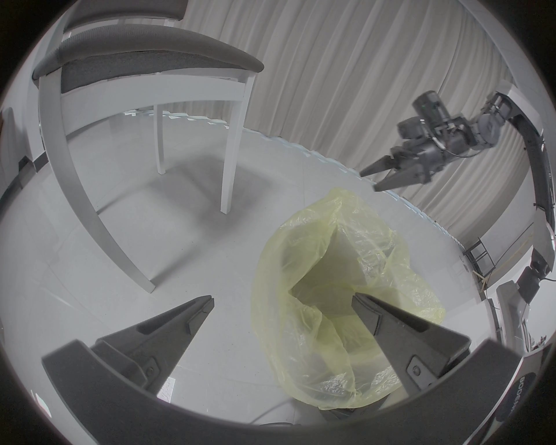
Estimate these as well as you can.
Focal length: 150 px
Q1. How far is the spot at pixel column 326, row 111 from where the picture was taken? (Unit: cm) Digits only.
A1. 100.6

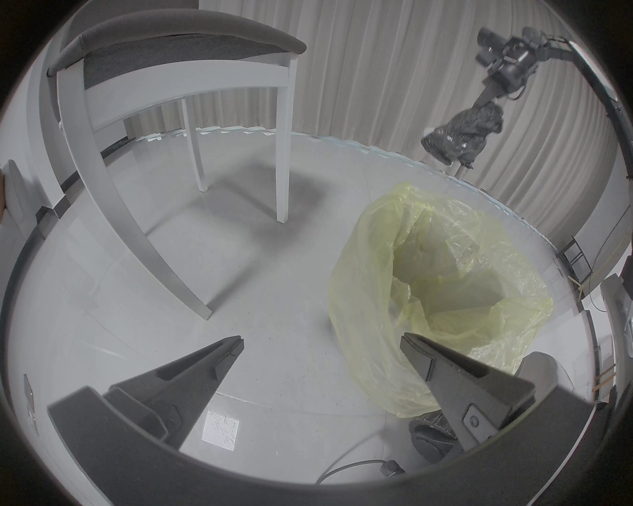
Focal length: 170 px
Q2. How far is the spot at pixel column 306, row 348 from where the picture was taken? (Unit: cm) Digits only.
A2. 30.9

